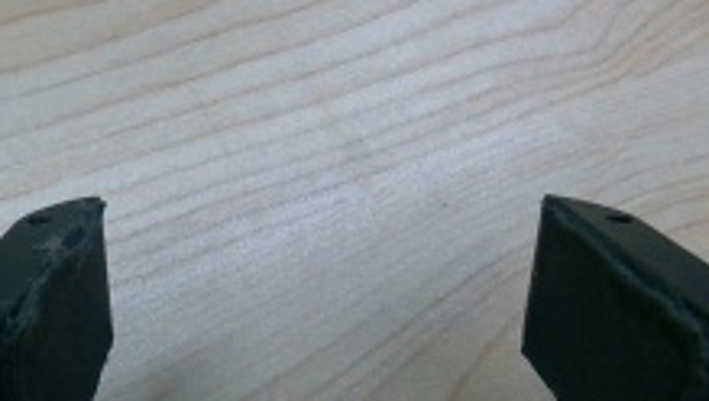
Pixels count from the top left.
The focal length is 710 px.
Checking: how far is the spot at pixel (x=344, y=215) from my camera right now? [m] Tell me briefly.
0.129 m or so.
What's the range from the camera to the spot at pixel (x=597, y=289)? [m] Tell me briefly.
Roughly 0.087 m from the viewpoint.
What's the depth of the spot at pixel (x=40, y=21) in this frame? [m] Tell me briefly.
Roughly 0.146 m.
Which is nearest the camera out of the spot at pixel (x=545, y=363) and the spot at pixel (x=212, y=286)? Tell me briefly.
Closer: the spot at pixel (x=545, y=363)
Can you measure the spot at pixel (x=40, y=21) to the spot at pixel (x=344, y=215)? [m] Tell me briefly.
Roughly 0.078 m.
